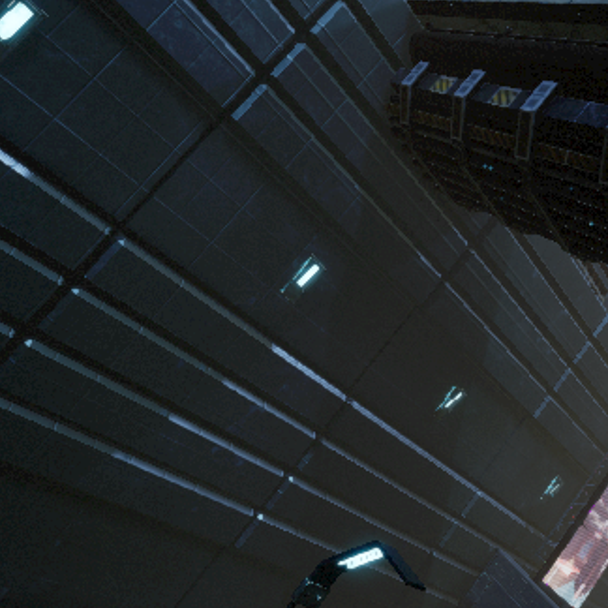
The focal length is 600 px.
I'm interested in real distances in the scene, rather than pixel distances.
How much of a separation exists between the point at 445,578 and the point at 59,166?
1469cm

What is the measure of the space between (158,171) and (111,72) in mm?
1578

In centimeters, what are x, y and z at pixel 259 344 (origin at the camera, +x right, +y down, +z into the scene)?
(-73, 64, 1110)

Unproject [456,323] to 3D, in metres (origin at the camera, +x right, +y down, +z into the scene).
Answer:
(3.46, 0.39, 13.39)

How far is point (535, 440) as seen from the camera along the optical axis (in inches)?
681

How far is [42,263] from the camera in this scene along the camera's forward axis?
891cm

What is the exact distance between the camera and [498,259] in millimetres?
13185

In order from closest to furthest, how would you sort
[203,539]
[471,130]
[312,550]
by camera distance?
[471,130] < [203,539] < [312,550]

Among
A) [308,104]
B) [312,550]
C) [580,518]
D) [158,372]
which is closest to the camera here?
[308,104]

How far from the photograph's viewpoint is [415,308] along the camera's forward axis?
1291cm

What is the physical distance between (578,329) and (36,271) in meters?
13.2

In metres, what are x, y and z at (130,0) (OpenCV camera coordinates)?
(-2.30, -4.04, 7.70)

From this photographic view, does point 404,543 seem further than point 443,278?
Yes

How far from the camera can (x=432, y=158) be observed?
9905 millimetres

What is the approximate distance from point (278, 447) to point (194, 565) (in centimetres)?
281

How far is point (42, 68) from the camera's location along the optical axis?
783 cm

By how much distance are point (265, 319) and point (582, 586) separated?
17.9 meters

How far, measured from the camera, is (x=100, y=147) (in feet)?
28.2

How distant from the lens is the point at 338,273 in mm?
11510

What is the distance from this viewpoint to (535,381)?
51.9 feet

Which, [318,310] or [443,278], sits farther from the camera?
[443,278]

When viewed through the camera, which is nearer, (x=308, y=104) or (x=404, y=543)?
(x=308, y=104)

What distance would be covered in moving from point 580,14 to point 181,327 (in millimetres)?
7585
